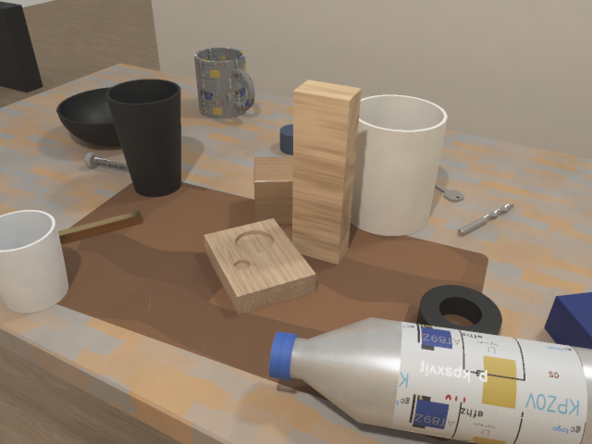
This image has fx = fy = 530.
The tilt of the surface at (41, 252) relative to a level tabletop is 88 degrees.
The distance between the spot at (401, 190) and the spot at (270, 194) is 0.125 metres.
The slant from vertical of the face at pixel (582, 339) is 0 degrees.
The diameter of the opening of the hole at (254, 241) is 0.035 metres.
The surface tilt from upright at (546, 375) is 70 degrees.
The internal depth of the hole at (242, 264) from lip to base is 0.003 metres.
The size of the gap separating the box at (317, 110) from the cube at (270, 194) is 0.022 metres.
